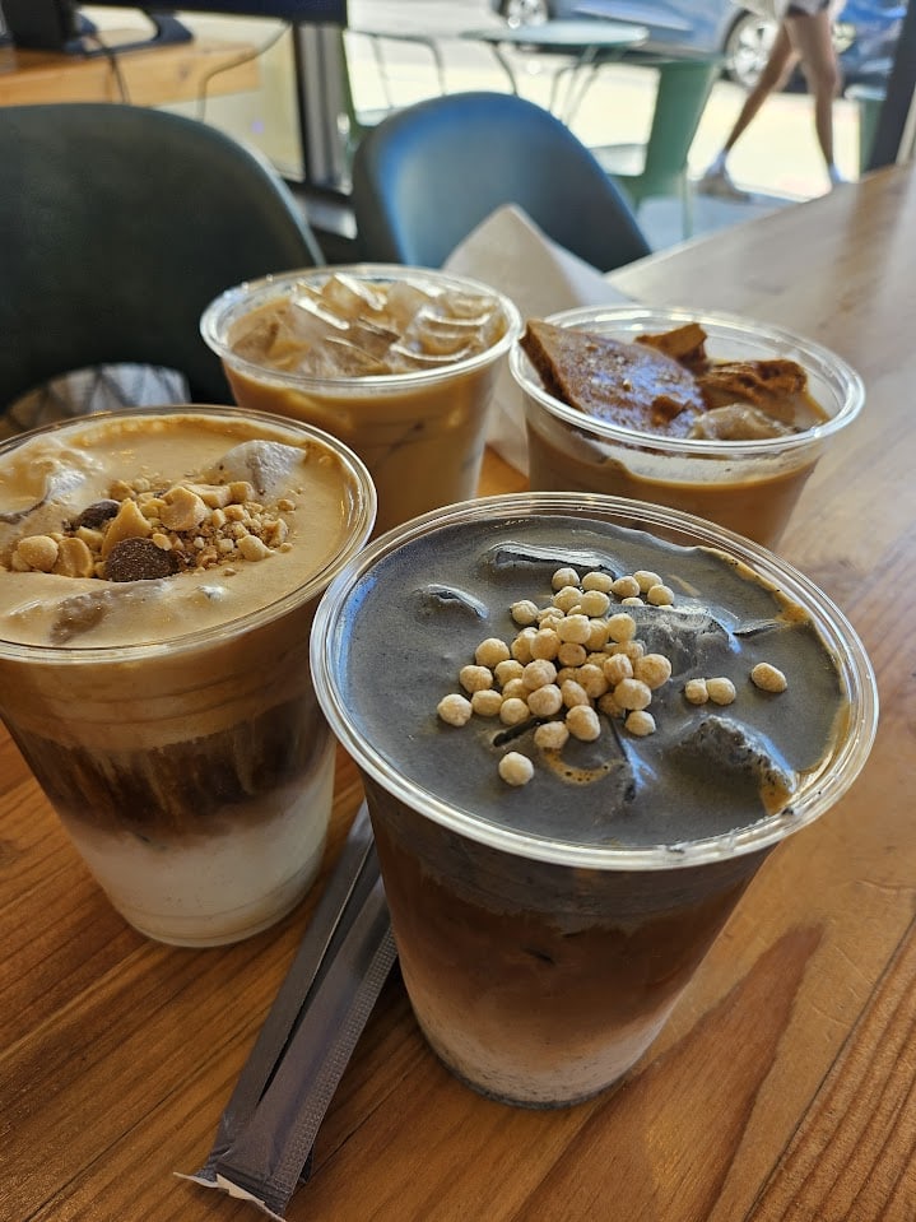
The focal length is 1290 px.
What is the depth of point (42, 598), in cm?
25.3
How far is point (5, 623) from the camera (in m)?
0.248
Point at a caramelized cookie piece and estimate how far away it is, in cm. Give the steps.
Pixel: (614, 379)
Endpoints: (521, 340), (700, 413)
Apparent size = sqrt((700 - 521)^2 + (413 - 340)^2) = 193 px
Physical size ≈ 5.0 cm
Distance = focal length * physical size / apparent size = 1290 * 5.0 / 193 = 33.4 cm
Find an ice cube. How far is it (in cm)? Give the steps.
Pixel: (260, 467)
Endpoints: (213, 468), (301, 464)
Apparent size = sqrt((301 - 213)^2 + (468 - 464)^2) = 88 px
Physical size ≈ 2.0 cm
Distance = focal length * physical size / apparent size = 1290 * 2.0 / 88 = 29.3 cm
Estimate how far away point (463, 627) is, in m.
0.251
